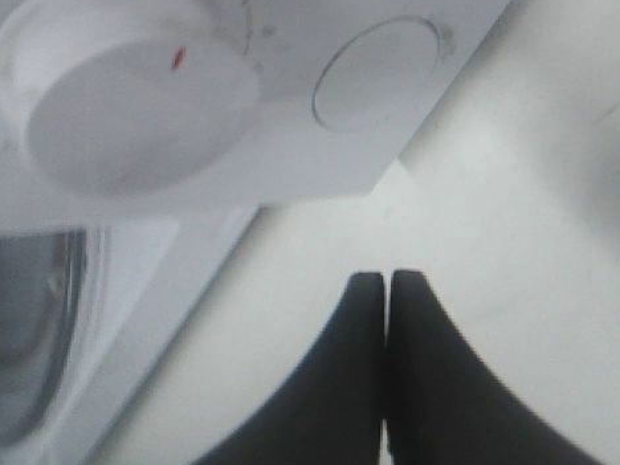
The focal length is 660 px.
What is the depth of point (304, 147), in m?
0.162
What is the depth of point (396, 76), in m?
0.160
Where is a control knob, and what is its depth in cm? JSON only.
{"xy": [130, 109], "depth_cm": 9.9}
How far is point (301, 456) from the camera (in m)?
0.065
